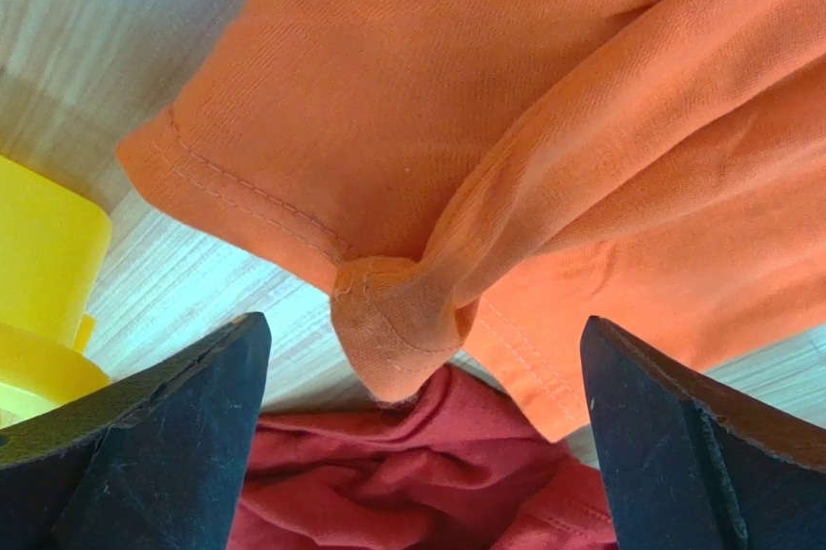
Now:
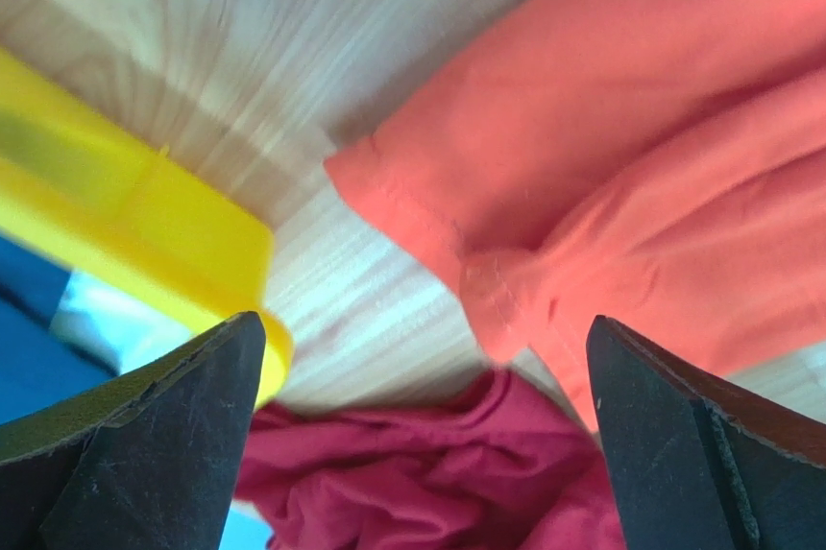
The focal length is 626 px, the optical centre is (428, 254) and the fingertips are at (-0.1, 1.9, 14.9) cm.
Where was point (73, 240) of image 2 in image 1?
out of view
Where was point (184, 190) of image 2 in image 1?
out of view
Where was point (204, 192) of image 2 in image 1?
out of view
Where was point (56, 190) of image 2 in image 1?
out of view
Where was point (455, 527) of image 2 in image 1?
[396, 548]
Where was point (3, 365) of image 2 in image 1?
out of view
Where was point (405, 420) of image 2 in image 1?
[326, 431]
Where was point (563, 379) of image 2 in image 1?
[509, 384]
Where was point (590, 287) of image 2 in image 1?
[522, 279]
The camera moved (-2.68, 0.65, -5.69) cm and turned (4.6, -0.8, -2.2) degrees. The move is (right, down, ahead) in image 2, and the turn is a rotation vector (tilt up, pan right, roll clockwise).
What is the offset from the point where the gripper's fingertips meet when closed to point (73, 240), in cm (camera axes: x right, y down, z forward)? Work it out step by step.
Same point in image 1: out of view, so can't triangulate
Estimated depth: about 14.7 cm
Right of the camera = (x - centre x) * depth / focal length = (73 - 428) * 14.7 / 626 = -8.3 cm
Down from the camera = (y - centre y) * depth / focal length = (240 - 254) * 14.7 / 626 = -0.3 cm
From the fingertips = (right, down, depth) - fingertips = (-8.3, -0.3, 14.7) - (-0.1, 1.9, 14.9) = (-8.2, -2.2, -0.2) cm
Would the fingertips close on that exact spot? no
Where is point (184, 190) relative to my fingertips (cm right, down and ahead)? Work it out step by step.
Same point in image 1: out of view, so can't triangulate
Estimated depth: about 19.8 cm
Right of the camera = (x - centre x) * depth / focal length = (184 - 428) * 19.8 / 626 = -7.7 cm
Down from the camera = (y - centre y) * depth / focal length = (190 - 254) * 19.8 / 626 = -2.0 cm
From the fingertips = (right, down, depth) - fingertips = (-7.7, -2.0, 19.8) - (-0.1, 1.9, 14.9) = (-7.6, -3.9, 4.9) cm
Would the fingertips close on that exact spot? no
